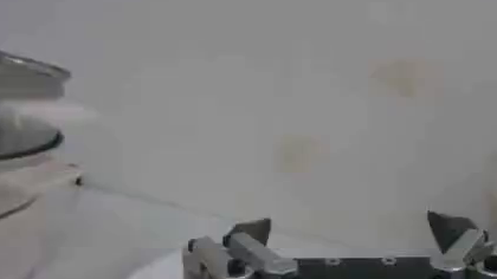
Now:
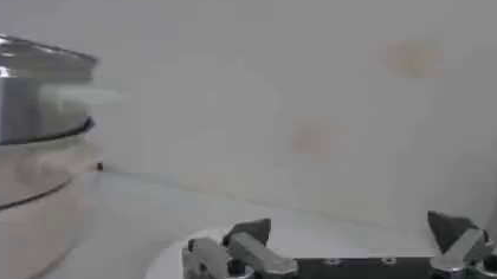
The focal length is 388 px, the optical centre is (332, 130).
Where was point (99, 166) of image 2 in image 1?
[78, 181]
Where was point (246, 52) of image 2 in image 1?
[232, 66]
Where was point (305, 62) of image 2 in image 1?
[293, 77]
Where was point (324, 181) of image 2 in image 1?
[310, 200]
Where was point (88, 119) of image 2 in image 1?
[57, 136]
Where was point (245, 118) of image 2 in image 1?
[230, 134]
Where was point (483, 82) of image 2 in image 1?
[474, 101]
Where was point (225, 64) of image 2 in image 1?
[210, 78]
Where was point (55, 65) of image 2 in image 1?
[17, 80]
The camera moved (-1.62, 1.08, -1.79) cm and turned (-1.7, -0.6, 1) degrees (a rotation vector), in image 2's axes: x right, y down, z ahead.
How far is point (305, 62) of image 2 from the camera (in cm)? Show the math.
In image 1: (293, 77)
Lens distortion: small
Corrected for the turn = (293, 77) rotated by (1.7, 0.6, -1) degrees = (296, 66)
Parallax in x = 296 − 305 = -9 px, too small to triangulate
Estimated depth ≈ 68.3 cm
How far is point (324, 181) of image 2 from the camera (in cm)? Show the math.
In image 1: (310, 200)
Lens distortion: small
Corrected for the turn = (310, 200) rotated by (1.7, 0.6, -1) degrees = (315, 188)
Parallax in x = 315 − 324 = -9 px, too small to triangulate
Estimated depth ≈ 72.0 cm
